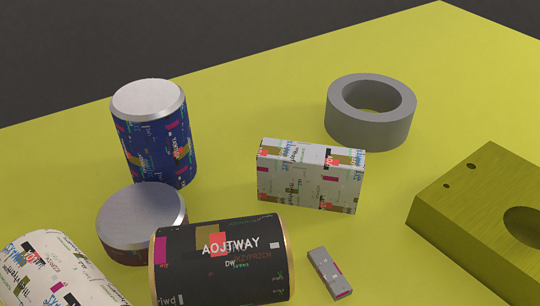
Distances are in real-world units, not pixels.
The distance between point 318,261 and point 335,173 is 8.5 cm.
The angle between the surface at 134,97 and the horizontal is 0°.
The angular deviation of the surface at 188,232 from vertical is 73°.
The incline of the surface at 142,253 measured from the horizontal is 90°.
